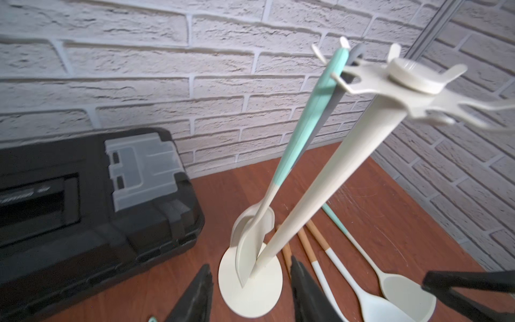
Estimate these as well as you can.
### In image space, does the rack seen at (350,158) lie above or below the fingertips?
Above.

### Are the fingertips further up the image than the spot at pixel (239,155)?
No.

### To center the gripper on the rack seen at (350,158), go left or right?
Right.

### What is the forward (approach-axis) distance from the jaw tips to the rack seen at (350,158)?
Roughly 1.9 in.

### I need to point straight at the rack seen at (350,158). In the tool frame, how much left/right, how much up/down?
Right 2.6 in; up 1.5 in.

